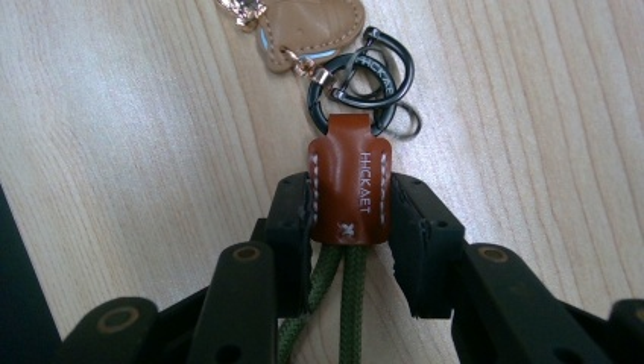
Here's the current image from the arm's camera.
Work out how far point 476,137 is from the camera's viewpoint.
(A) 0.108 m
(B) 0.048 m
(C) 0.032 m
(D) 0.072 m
A

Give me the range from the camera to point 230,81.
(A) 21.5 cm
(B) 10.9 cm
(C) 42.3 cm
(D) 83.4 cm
B

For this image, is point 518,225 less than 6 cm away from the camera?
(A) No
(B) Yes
A

